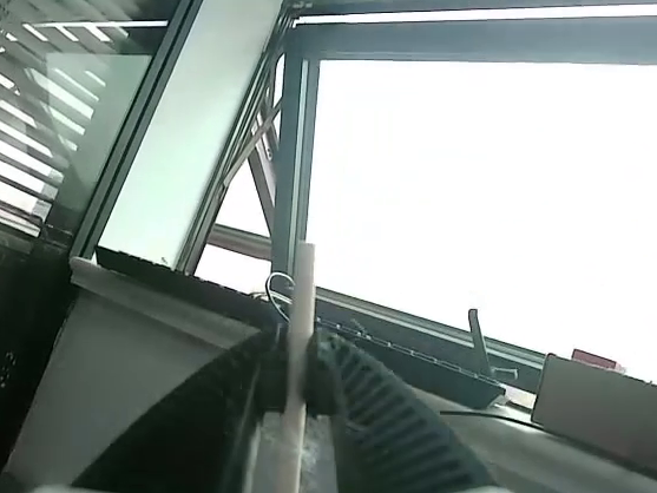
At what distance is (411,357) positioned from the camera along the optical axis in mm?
406

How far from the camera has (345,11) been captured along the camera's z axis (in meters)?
0.811

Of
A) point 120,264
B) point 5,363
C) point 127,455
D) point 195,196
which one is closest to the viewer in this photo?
point 127,455

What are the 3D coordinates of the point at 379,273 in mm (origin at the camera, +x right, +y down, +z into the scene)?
(81, 43, 851)

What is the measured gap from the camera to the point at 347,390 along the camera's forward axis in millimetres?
105

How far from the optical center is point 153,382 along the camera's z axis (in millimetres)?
550

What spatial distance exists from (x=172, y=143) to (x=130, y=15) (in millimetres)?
163

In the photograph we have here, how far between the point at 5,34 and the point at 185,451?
61.3cm

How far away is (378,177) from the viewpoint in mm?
838

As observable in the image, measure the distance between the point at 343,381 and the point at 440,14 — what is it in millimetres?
741

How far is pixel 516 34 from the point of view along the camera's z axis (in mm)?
691

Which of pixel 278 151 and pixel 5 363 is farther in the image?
pixel 278 151

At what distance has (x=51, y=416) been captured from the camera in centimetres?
61.2

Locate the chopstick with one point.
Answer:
(296, 310)

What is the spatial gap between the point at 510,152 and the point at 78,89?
0.552 metres

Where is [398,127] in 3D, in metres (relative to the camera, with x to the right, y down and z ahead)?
(0.106, -0.181, 0.810)

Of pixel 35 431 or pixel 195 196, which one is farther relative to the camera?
pixel 195 196

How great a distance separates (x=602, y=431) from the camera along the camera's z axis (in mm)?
333
